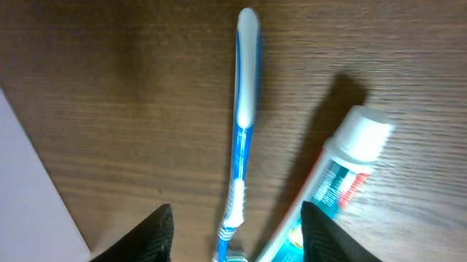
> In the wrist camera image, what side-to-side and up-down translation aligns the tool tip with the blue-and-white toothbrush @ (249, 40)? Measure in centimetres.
0.7cm to the right, then 6.5cm up
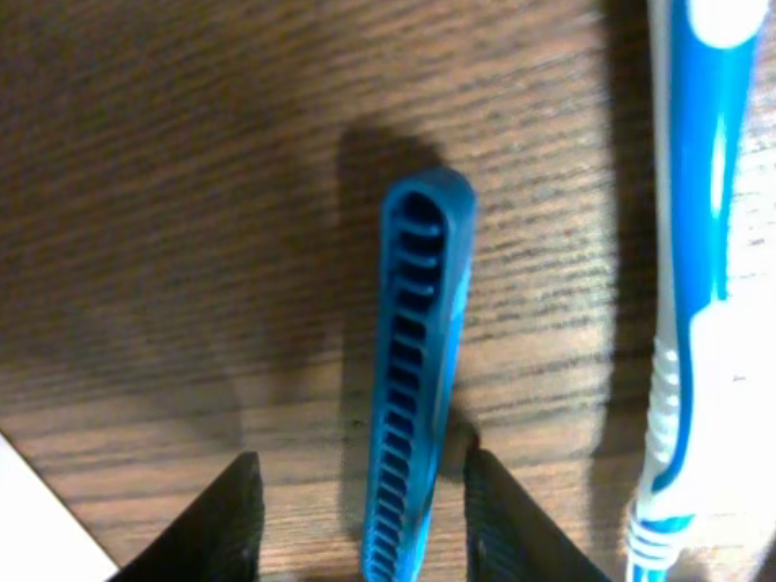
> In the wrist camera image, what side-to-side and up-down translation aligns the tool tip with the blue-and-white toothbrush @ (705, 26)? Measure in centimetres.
3.6cm to the right, then 7.3cm up
